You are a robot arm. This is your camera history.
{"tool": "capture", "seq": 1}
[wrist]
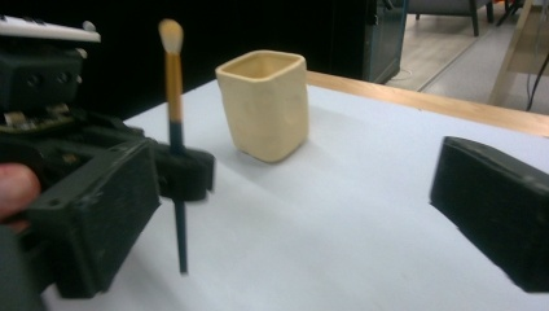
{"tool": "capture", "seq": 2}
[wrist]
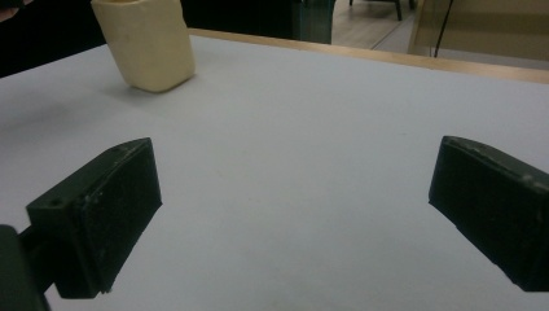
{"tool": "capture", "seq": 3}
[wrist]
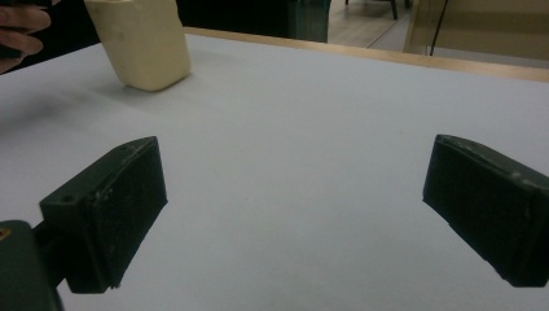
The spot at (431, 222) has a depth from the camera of 0.186 m.
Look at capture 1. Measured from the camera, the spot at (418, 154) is 0.331 m away.
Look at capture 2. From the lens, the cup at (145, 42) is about 0.331 m away.
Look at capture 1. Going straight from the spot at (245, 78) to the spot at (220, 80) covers 0.043 m.
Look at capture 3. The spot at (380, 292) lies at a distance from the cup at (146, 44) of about 0.345 m.
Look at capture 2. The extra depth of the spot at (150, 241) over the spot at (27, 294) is 0.153 m.
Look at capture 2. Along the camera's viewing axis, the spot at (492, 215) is 0.070 m out.
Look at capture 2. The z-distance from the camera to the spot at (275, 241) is 0.188 m.
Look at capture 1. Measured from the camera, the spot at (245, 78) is 0.287 m away.
